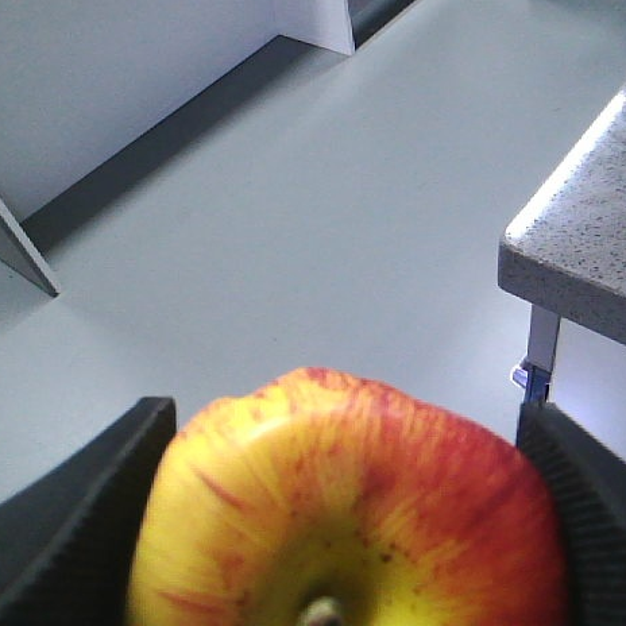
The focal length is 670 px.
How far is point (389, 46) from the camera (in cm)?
209.9
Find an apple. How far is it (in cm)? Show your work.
Pixel: (327, 498)
Edge pixels: (150, 497), (549, 497)
Span in pixels = 549 - 150 = 399 px
Real span ≈ 5.1 cm
Depth = focal length · real span / span in pixels = 670 · 5.1 / 399 = 8.6 cm
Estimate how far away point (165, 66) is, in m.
1.951
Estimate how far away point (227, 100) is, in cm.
202.7
